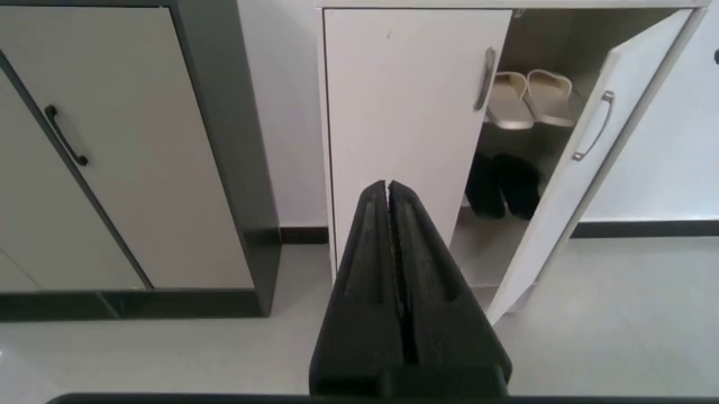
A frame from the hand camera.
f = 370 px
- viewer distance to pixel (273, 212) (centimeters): 91
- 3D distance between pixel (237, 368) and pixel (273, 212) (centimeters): 36
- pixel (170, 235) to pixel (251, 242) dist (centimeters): 14
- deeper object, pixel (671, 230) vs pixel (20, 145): pixel (671, 230)
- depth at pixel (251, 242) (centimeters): 72
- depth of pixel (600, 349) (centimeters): 81
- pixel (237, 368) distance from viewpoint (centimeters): 78
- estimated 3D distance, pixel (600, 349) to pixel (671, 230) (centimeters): 46
